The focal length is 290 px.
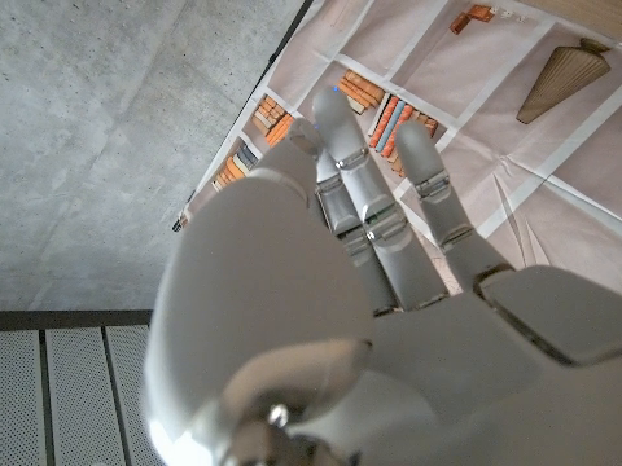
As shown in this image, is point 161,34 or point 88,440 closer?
point 161,34

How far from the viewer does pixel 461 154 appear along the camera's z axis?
48.1 centimetres

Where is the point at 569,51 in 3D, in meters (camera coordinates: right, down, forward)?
(0.389, -0.251, 0.428)

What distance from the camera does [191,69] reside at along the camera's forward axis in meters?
0.89

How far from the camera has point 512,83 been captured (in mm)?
461

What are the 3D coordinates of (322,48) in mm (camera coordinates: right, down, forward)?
(29, -435, 751)

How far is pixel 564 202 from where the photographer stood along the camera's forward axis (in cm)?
38.5

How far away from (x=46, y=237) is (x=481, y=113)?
127.6 cm

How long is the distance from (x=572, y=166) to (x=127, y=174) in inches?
45.09

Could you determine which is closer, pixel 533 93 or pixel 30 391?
pixel 533 93

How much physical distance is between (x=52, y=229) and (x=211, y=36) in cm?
76.9

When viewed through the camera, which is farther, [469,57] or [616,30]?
[469,57]

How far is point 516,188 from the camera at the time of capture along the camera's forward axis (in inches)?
16.63

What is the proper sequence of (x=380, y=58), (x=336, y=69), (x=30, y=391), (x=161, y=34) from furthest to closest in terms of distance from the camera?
(x=30, y=391) > (x=161, y=34) > (x=336, y=69) > (x=380, y=58)

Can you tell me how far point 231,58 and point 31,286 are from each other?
102.6 cm

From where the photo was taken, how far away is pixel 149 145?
96.4 centimetres

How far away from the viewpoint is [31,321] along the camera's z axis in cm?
112.4

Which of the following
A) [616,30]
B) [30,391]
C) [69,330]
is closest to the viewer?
[616,30]

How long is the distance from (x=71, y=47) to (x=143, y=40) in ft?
0.51

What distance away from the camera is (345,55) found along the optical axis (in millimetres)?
690

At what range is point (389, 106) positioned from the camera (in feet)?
1.93

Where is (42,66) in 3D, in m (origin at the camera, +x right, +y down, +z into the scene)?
(-0.632, -0.360, 0.710)

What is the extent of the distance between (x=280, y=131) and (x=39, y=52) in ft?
1.85
